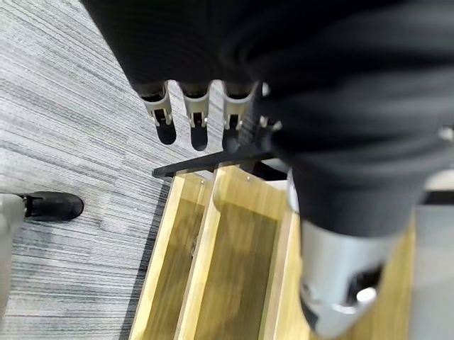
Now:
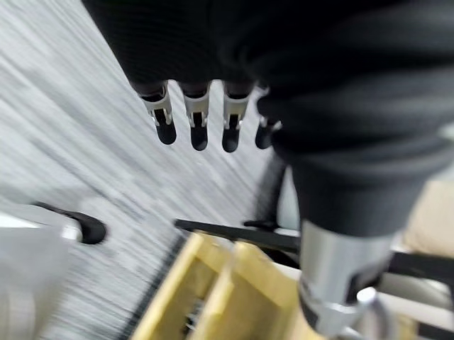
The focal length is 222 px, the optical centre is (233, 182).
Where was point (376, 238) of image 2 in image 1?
on the gripper
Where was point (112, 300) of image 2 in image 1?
[116, 263]
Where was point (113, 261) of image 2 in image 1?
[102, 228]
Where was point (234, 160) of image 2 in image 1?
hidden
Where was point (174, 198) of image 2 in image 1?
[143, 148]
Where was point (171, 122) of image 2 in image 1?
on the gripper
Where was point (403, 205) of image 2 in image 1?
on the gripper
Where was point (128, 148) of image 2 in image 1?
[64, 102]
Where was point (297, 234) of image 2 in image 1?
hidden
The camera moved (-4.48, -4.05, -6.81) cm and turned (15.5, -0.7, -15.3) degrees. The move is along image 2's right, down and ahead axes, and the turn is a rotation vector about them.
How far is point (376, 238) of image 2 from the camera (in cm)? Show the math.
Same point in image 1: it moves with the camera, so can't triangulate
Estimated depth ≈ 5.6 cm
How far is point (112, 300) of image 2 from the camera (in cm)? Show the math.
Same point in image 1: (116, 263)
Lens distortion: small
Corrected for the turn = (116, 263) rotated by (-15.5, 0.7, 15.3) degrees = (77, 298)
Shift in x = 77 − 112 = -35 px
Pixels from centre = 77 − 233 = -156 px
Depth = (focal length × move right − pixels from centre × move ahead) ÷ shift = (222 × (-4.48) − (-156) × (-6.81)) ÷ (-35) = (-994.56 − 1062.36) ÷ (-35) = -2056.92 ÷ (-35) = 58.8 cm
